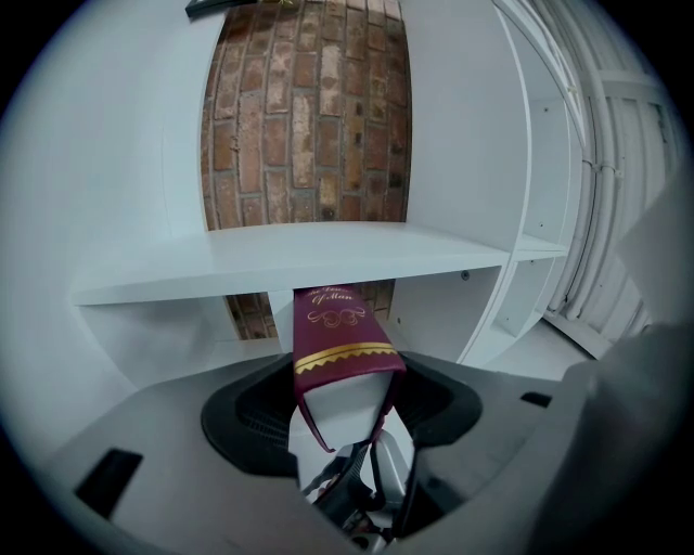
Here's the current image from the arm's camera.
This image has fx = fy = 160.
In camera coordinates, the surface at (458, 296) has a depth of 21.3 cm.
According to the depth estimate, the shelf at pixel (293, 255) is 10.8 cm from the camera.
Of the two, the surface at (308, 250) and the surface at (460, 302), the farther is the surface at (460, 302).
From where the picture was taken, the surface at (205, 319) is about 29.2 cm away.
